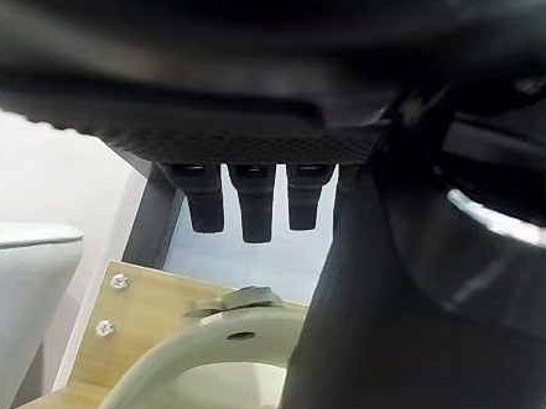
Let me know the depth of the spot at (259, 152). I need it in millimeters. 80
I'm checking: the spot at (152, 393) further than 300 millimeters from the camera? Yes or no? no
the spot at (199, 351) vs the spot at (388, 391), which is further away spot at (199, 351)
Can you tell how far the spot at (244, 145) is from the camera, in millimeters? 76
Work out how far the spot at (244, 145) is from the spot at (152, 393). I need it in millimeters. 170
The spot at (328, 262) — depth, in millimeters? 75
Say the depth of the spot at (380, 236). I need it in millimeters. 60
